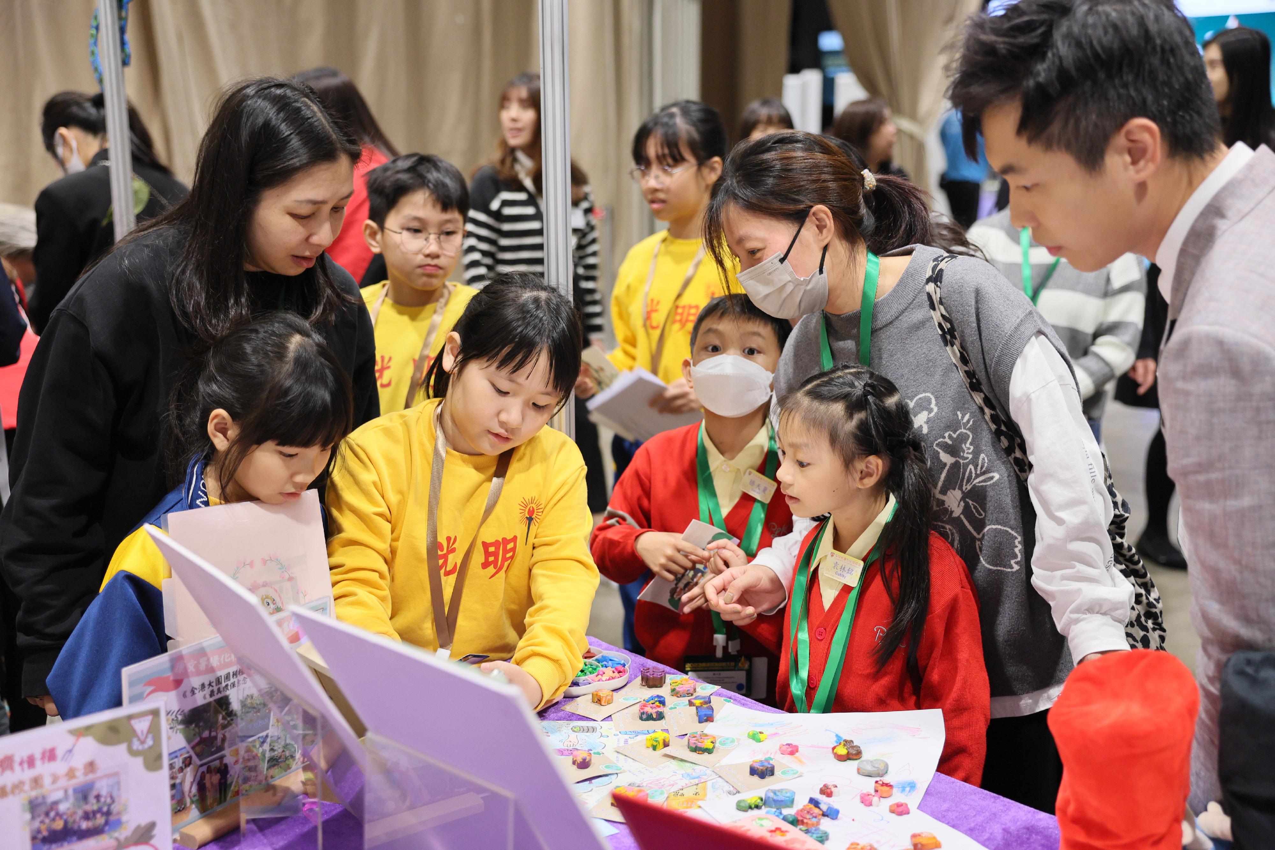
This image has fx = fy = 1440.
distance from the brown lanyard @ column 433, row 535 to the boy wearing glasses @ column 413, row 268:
0.90 metres
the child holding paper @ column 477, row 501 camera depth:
1.69 metres
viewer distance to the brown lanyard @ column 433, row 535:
1.66 metres
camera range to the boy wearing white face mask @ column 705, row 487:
2.02 metres
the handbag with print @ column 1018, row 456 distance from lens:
1.63 metres
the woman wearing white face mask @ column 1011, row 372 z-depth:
1.57 metres
